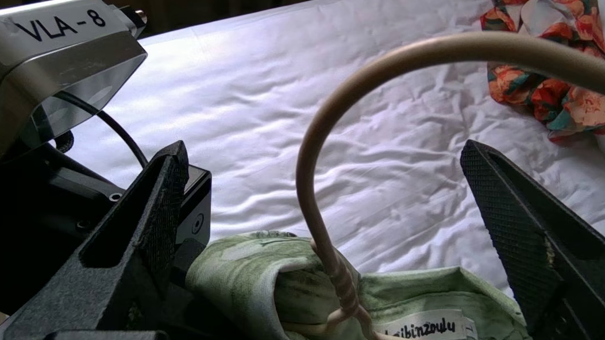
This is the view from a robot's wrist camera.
Q: Identify the one closer to the camera: point (500, 2) or point (541, 91).
A: point (541, 91)
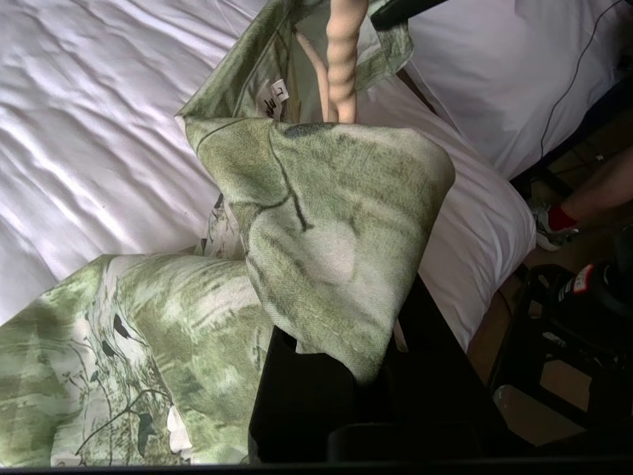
Q: Identify the one closer to the camera: point (123, 138) or point (180, 30).
A: point (123, 138)
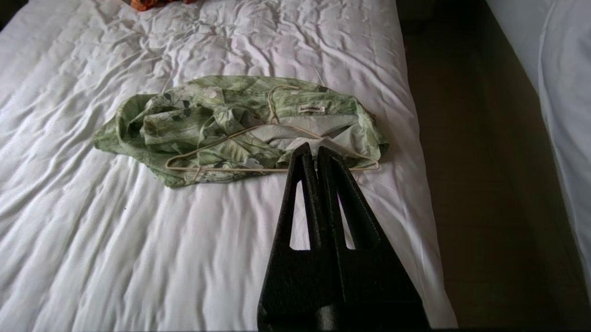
Q: Identify the one closer to the camera: the shirt at (190, 123) or point (536, 300).
A: shirt at (190, 123)
